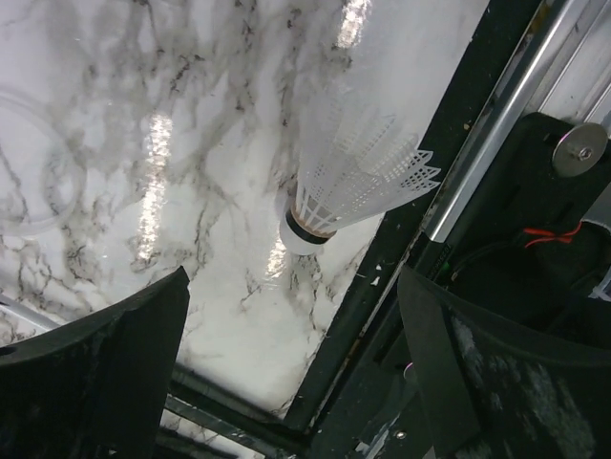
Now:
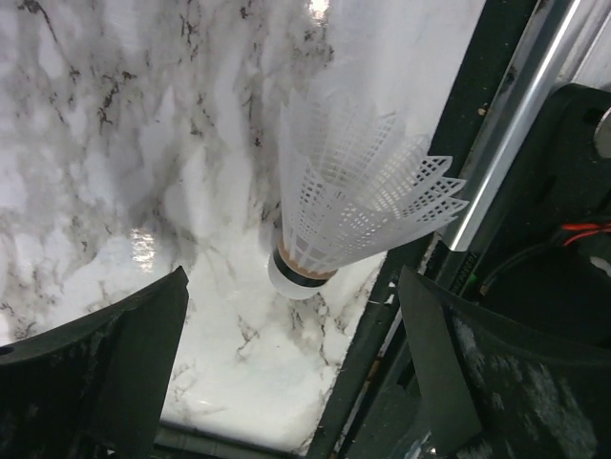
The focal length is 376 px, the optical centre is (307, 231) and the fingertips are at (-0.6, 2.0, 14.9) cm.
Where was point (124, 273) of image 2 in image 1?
[163, 214]
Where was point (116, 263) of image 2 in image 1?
[159, 205]
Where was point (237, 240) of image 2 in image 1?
[256, 200]
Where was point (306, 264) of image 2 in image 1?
[313, 222]
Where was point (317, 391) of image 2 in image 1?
[302, 354]
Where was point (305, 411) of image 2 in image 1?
[290, 373]
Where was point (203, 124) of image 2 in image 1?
[246, 102]
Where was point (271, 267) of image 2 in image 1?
[281, 226]
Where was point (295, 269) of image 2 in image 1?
[302, 226]
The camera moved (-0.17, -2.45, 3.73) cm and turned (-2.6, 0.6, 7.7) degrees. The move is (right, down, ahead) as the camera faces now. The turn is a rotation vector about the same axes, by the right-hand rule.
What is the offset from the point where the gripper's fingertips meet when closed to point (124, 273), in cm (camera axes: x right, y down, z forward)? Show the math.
Match in image 1: (163, 214)
Lens distortion: small
With the camera's turn undone = (163, 214) rotated by (2.6, -0.6, -7.7) degrees = (156, 217)
Disparity in y = 217 − 273 = -56 px
Pixels from centre = 217 − 231 = -14 px
Depth = (focal length × move down − pixels from centre × move ahead) / disparity = (376 × (-2.45) − (-14) × 3.73) / (-56) = (-921.2 − (-52.22)) / (-56) = -868.98 / (-56) = 15.5 cm
Right of the camera = (x − centre x) × depth / focal length = (124 − 307) × 15.5 / 376 = -7.5 cm
Down from the camera = (y − centre y) × depth / focal length = (273 − 231) × 15.5 / 376 = 1.7 cm
Offset = (right, down, depth) − fingertips = (-7.5, 1.7, 15.5) − (-0.6, 2.0, 14.9) = (-6.9, -0.3, 0.6) cm
Between the fingers? no
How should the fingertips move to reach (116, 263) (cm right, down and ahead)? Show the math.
Match in image 1: (159, 205)
Lens distortion: small
With the camera's turn undone = (159, 205) rotated by (2.6, -0.6, -7.7) degrees = (151, 208)
Disparity in y = 208 − 263 = -55 px
Pixels from centre = 208 − 231 = -23 px
Depth = (focal length × move down − pixels from centre × move ahead) / disparity = (376 × (-2.45) − (-23) × 3.73) / (-55) = (-921.2 − (-85.79)) / (-55) = -835.41 / (-55) = 15.2 cm
Right of the camera = (x − centre x) × depth / focal length = (116 − 307) × 15.2 / 376 = -7.7 cm
Down from the camera = (y − centre y) × depth / focal length = (263 − 231) × 15.2 / 376 = 1.3 cm
Offset = (right, down, depth) − fingertips = (-7.7, 1.3, 15.2) − (-0.6, 2.0, 14.9) = (-7.1, -0.7, 0.3) cm
Between the fingers? no
